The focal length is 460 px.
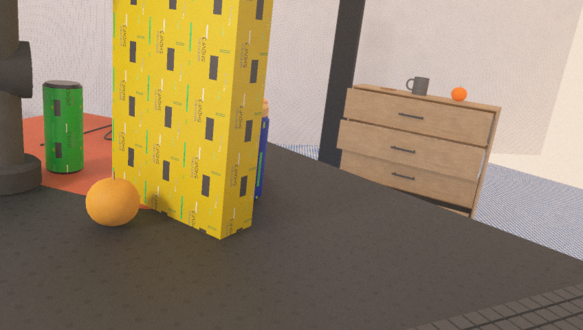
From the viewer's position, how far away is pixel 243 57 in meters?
0.491

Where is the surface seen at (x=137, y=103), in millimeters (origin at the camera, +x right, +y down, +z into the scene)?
(-196, -78, 582)

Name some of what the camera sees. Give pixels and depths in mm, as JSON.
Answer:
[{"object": "can", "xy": [63, 126], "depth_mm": 661}]

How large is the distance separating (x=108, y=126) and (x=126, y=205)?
0.519 meters

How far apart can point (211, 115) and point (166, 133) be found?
0.265ft

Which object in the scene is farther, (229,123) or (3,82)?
(3,82)

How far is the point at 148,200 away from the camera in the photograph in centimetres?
60.3

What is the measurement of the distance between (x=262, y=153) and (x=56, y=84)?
30.8cm

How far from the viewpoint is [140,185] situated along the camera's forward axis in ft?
1.993

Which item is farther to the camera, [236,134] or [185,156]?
[185,156]

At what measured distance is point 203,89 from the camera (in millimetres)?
514

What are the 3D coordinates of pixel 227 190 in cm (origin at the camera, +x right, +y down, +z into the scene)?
(-7.3, 2.9, 52.8)

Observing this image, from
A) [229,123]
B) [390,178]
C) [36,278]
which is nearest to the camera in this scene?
[36,278]

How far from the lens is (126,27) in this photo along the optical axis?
0.568m

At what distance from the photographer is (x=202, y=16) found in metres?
0.495

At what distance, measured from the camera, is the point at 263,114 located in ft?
2.077

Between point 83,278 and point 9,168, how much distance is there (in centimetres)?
24.9

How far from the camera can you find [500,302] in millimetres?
452
